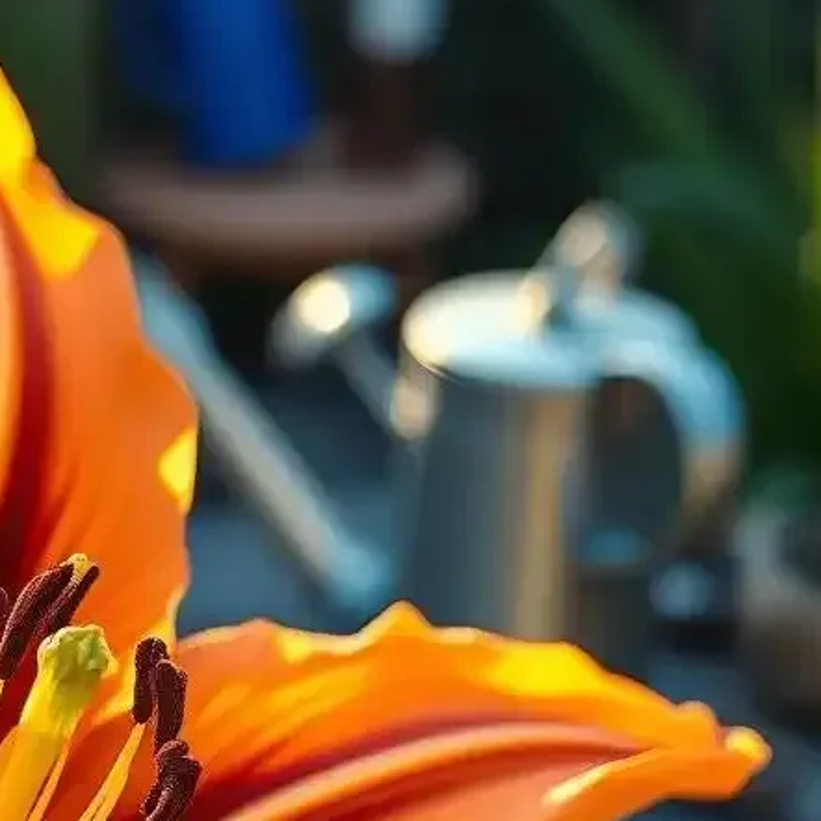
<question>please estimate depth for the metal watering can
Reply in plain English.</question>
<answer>Its depth is about 1.93 meters.</answer>
